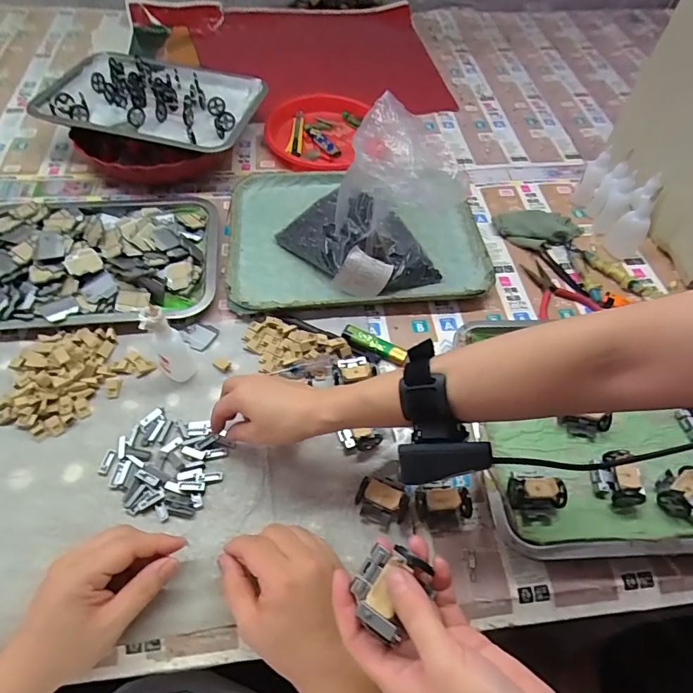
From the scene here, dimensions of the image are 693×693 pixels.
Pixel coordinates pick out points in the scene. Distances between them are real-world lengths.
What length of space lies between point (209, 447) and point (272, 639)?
0.194 metres

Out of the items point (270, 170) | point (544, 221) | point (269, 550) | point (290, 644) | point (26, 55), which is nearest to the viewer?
point (290, 644)

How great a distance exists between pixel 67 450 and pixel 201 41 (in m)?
0.996

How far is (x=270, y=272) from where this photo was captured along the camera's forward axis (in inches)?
23.63

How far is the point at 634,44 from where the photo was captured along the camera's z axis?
104.1cm

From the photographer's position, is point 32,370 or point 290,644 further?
point 32,370

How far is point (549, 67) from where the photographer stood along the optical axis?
3.238 ft

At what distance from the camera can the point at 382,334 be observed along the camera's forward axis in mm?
549

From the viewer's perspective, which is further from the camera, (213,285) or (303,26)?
(303,26)

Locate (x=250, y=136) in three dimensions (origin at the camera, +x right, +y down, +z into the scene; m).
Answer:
(-0.171, -0.373, 0.792)

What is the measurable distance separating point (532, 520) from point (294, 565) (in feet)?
0.752

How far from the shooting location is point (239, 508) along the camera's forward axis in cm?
42.2

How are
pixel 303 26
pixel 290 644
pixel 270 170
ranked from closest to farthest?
pixel 290 644 → pixel 270 170 → pixel 303 26

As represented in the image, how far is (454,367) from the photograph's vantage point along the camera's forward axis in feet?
1.064

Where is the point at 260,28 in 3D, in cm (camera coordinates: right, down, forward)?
(-20.6, -76.6, 107.6)

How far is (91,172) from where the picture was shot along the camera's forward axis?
698 mm

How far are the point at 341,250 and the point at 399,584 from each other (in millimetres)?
402

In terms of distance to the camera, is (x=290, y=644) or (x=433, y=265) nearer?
(x=290, y=644)

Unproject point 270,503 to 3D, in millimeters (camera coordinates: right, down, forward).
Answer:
(-72, 148, 423)

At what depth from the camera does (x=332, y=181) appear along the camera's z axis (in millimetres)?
711

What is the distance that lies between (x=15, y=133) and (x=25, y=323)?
44.7 cm

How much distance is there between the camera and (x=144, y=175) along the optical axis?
665 millimetres

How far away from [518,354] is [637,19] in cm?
128.3
